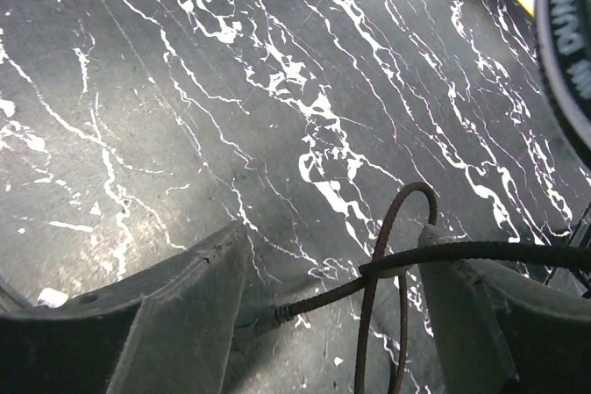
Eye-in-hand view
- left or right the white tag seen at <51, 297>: left
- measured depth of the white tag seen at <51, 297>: 0.166 meters
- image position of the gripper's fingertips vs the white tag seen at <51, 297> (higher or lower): higher
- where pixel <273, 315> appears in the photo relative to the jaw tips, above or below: below
